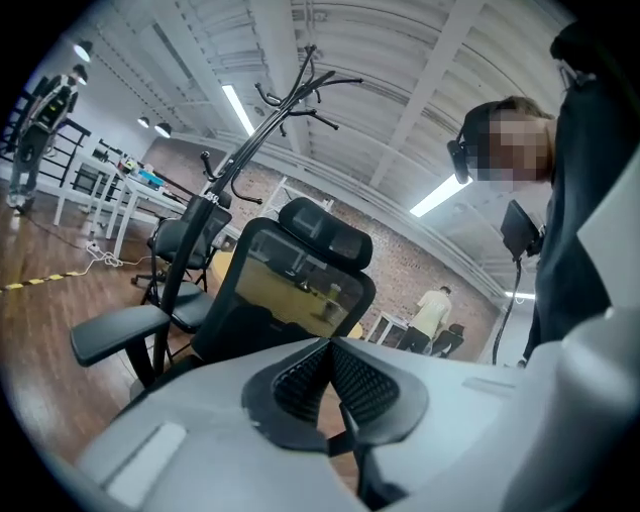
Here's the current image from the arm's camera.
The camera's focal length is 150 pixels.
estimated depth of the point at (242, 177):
127 inches
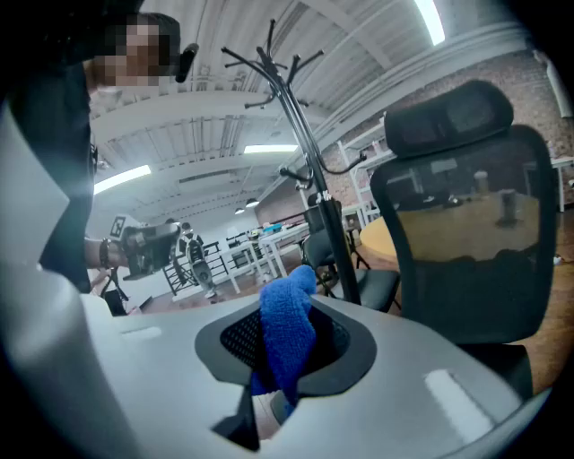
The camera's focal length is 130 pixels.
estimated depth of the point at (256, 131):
98 inches
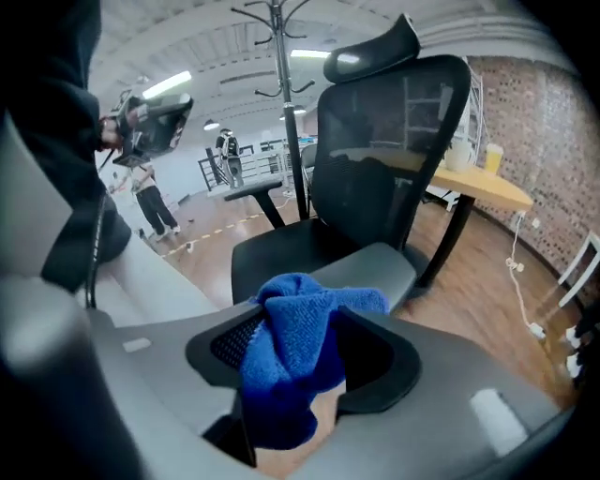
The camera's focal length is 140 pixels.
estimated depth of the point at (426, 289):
29 inches
